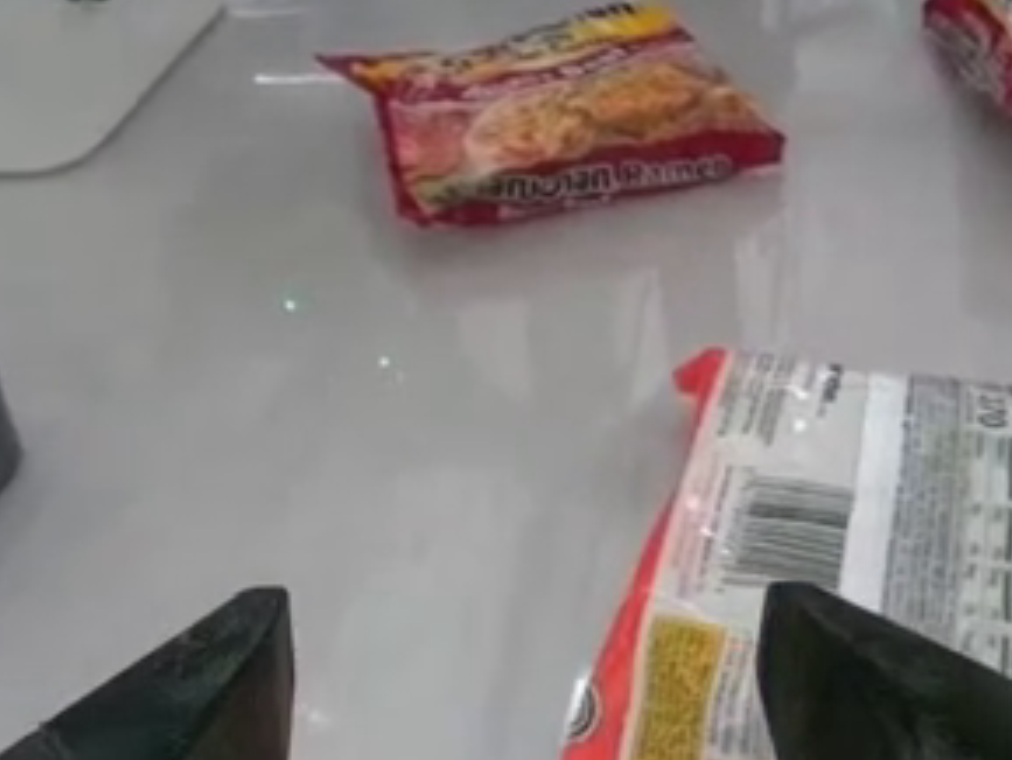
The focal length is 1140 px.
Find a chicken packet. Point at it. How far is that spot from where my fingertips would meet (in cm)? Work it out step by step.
Where the fingertips would meet: pixel (529, 650), depth: about 11.0 cm
Chicken packet: pixel (562, 120), depth: about 37.5 cm
Forward = object depth - fingertip depth = 37.5 - 11.0 = 26.5 cm
Right of the fingertips: about 3.5 cm
Down from the fingertips: about -12.9 cm
Total distance = sqrt(forward^2 + right^2 + down^2) = sqrt(26.5^2 + 3.5^2 + (-12.9)^2) = 29.7 cm
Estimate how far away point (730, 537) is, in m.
0.24
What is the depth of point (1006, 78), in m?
0.34
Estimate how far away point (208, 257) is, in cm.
41.3
